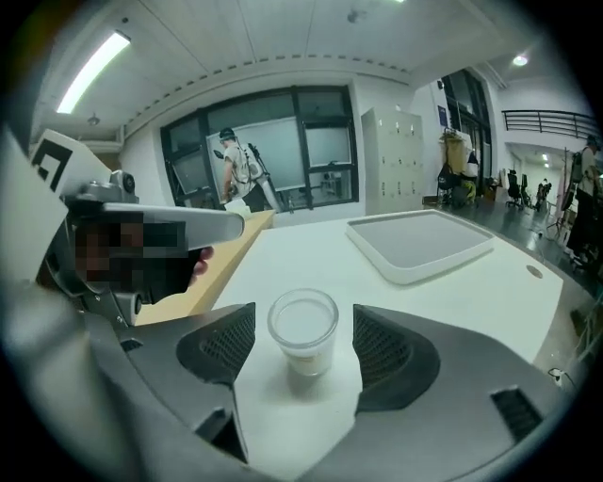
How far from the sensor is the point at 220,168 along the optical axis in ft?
7.204

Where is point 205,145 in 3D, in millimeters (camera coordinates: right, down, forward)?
(-1688, -1622, 1952)

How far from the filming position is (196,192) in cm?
236.1

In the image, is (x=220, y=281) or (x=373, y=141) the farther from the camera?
(x=373, y=141)

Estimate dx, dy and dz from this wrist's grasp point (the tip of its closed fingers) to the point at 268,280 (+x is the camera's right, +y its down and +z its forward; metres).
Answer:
(-0.062, 0.032, 0.170)

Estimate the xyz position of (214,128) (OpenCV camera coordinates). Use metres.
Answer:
(-1.555, -1.937, 1.909)

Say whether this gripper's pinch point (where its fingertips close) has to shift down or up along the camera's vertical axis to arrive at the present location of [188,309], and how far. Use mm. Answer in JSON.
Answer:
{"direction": "down", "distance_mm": 81}

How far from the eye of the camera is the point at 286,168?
231.9 cm

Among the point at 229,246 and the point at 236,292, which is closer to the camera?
the point at 236,292

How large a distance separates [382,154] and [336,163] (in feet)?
2.917

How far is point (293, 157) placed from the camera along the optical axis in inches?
88.80

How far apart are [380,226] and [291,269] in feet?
1.012

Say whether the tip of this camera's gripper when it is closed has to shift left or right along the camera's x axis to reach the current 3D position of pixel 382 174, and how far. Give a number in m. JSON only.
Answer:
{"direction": "right", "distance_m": 1.123}

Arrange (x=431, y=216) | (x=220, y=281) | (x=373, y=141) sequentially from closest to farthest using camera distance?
(x=220, y=281)
(x=431, y=216)
(x=373, y=141)

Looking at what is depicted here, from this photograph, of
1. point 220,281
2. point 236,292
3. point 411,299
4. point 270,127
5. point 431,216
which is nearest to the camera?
point 411,299

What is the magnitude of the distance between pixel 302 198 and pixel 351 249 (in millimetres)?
2330

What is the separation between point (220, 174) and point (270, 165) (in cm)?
94.8

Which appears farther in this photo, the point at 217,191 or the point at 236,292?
the point at 217,191

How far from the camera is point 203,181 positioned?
2.269m

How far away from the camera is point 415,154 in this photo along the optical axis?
164.4 centimetres

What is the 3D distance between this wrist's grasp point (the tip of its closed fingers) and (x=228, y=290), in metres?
0.212

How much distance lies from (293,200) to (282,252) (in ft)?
7.516

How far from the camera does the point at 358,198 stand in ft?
8.340

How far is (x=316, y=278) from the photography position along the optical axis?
0.870 feet

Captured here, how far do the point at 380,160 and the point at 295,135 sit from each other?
1.432m

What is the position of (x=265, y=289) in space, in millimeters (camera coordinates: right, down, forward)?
(-69, 96, 252)

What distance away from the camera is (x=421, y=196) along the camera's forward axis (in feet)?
6.251
